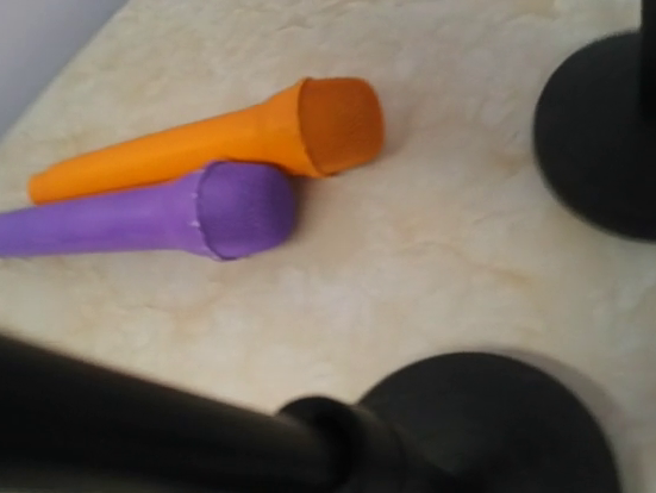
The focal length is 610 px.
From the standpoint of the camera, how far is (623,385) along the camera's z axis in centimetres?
21.2

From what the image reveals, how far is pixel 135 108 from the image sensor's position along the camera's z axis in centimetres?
40.6

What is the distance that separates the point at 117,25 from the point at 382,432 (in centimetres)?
47.5

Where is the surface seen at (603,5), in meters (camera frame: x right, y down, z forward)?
(0.148, -0.129, 0.299)

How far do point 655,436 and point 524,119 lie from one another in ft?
0.513

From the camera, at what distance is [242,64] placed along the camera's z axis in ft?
1.257

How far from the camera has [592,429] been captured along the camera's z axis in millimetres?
199

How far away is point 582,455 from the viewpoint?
19.4cm

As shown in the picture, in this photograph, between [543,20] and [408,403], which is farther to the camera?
[543,20]

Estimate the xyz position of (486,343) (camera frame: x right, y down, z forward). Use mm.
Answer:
(64, 39, 240)

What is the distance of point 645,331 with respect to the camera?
21.8 centimetres

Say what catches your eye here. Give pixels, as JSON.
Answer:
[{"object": "pole", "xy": [110, 430]}]

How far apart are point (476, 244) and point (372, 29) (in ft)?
0.535

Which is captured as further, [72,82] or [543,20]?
[72,82]

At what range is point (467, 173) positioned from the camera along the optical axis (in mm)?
281

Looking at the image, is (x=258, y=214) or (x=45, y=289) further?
(x=45, y=289)

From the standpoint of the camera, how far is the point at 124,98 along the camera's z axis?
41.8cm

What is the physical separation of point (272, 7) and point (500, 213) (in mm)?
234
